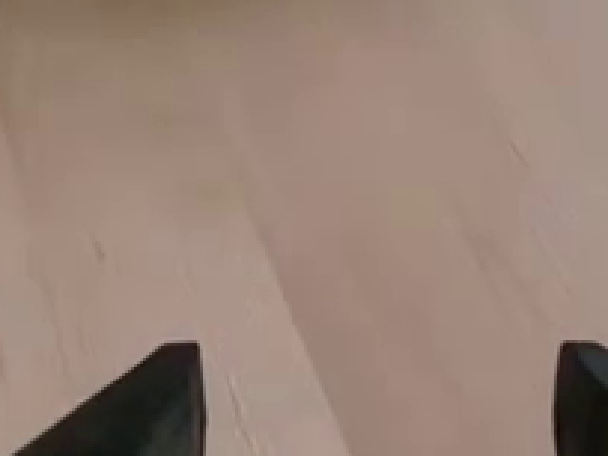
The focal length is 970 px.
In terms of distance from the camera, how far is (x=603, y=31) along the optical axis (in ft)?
0.901

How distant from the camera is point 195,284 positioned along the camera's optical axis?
0.657 feet

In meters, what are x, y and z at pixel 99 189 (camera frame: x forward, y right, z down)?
(0.210, -0.044, -0.008)

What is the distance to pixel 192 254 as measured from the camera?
205mm

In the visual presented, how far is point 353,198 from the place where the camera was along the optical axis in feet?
0.727

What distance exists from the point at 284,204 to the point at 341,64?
0.048 meters

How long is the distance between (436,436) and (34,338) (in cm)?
8.1

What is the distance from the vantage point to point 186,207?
21.2cm

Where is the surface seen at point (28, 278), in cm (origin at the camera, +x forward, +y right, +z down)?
(19.4, -5.5, 1.0)

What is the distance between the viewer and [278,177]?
0.221 meters

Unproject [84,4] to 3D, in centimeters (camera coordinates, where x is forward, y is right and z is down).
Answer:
(24.1, -5.4, -5.5)

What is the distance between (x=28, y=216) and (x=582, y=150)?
0.136 meters

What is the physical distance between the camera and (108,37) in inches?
9.31

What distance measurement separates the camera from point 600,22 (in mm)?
276

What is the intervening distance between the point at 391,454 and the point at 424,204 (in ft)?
0.208

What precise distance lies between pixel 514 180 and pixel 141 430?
0.169m

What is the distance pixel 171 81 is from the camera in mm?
232

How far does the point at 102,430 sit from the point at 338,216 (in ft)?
0.461
